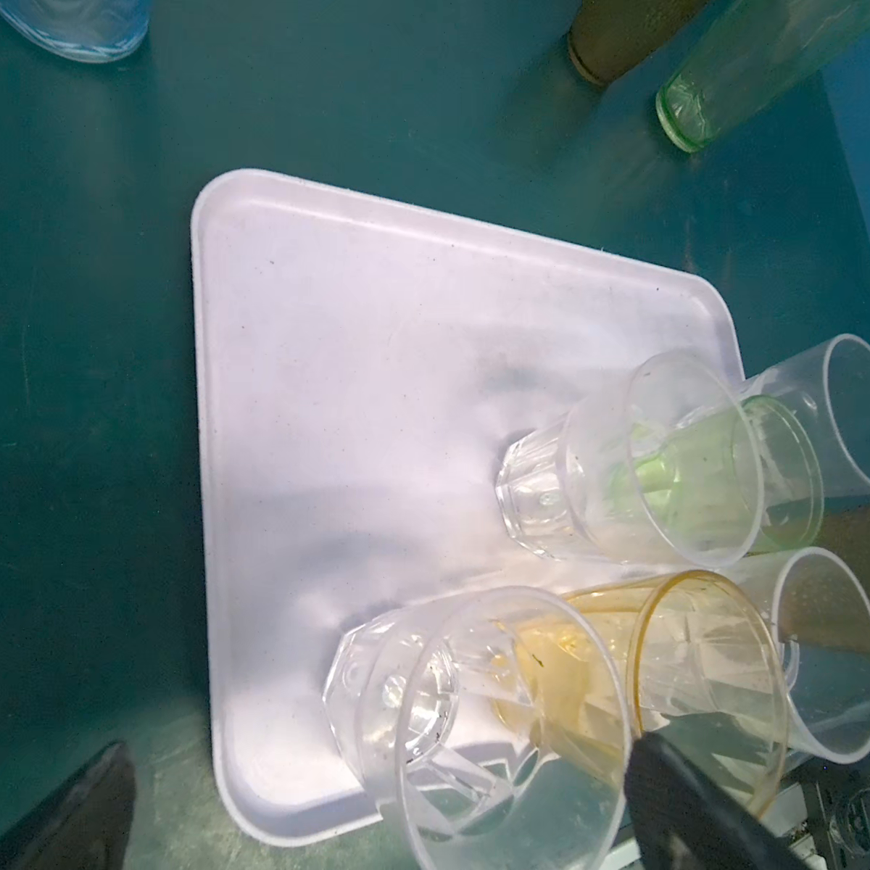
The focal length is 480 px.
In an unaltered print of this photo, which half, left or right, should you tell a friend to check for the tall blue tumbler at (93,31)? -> left
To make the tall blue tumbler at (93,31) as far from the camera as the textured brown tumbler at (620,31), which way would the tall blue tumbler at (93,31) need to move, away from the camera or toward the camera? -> away from the camera
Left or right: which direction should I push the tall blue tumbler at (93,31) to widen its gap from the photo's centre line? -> left
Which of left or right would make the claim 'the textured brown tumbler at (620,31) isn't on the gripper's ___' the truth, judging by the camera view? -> left
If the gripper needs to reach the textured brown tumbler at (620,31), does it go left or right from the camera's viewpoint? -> right
